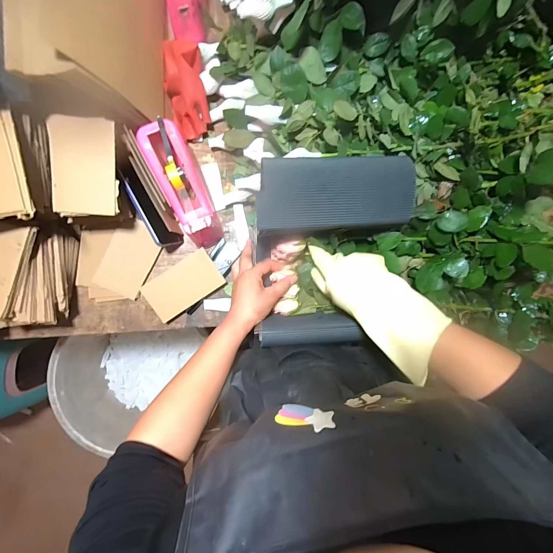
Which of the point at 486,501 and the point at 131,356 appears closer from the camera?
the point at 486,501

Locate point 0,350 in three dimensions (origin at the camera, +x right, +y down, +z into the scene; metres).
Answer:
(-0.822, 0.220, 0.876)

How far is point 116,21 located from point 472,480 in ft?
2.189

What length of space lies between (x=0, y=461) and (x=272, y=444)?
1.875 metres

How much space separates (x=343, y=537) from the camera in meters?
0.172

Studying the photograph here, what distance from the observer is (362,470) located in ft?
0.649

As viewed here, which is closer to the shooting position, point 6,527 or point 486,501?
point 486,501

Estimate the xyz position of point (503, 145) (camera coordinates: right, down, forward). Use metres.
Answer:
(0.408, -0.236, 0.530)

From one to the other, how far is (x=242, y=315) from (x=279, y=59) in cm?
45.2

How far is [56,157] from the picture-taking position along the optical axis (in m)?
0.440

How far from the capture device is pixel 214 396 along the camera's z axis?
0.406 metres

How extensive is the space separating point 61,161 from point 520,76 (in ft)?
2.905

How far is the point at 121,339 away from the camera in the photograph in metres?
1.182

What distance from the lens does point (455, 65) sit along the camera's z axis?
1.838 feet

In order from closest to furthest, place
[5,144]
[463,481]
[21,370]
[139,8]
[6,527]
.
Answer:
[463,481] < [5,144] < [139,8] < [21,370] < [6,527]

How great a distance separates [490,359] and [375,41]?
0.542 metres

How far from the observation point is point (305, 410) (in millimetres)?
254

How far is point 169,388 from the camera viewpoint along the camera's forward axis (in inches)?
15.40

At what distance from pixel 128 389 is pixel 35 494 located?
2.840ft

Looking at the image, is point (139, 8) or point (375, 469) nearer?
point (375, 469)

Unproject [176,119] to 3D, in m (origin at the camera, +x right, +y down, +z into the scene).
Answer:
(-0.187, -0.292, 0.546)

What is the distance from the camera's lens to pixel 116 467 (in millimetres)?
319

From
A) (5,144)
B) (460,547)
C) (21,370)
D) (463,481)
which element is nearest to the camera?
(460,547)
